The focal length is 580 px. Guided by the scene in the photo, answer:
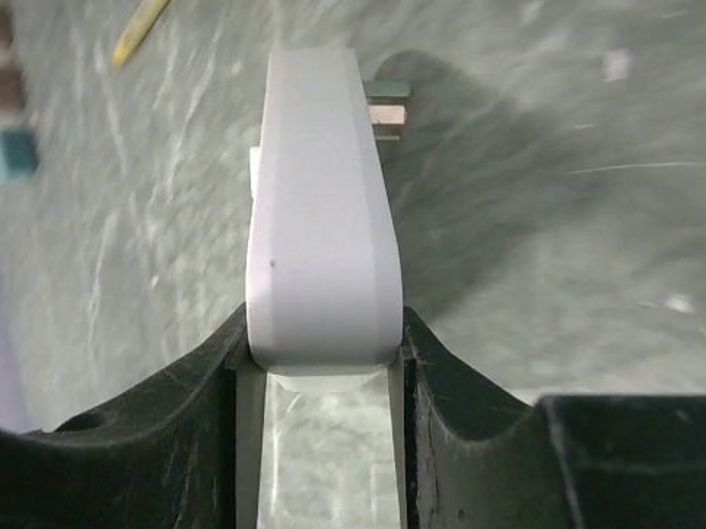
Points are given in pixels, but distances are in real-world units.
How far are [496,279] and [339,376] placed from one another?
3.55 inches

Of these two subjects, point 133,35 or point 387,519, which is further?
point 133,35

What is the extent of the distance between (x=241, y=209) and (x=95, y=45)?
204 millimetres

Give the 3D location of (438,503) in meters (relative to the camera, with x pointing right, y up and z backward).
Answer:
(0.010, -0.029, -0.069)

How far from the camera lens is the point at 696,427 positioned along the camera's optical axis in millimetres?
32

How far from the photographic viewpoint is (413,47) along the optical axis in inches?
7.93

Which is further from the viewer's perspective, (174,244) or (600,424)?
(174,244)

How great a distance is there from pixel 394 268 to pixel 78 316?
0.51m

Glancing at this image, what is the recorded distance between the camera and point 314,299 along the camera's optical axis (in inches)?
4.30

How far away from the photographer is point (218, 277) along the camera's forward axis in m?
0.33

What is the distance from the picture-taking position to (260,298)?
109 millimetres

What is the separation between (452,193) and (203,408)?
0.447ft

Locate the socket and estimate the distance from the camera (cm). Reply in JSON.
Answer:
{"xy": [321, 194], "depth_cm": 12.6}

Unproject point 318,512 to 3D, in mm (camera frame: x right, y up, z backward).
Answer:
(-18, -129, -301)

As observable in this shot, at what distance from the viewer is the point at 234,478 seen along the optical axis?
0.10 meters

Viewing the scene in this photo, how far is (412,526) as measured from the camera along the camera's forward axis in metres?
0.11

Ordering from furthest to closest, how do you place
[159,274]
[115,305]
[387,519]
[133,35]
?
[115,305] > [159,274] > [133,35] > [387,519]

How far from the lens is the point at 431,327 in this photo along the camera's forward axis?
22.0 centimetres
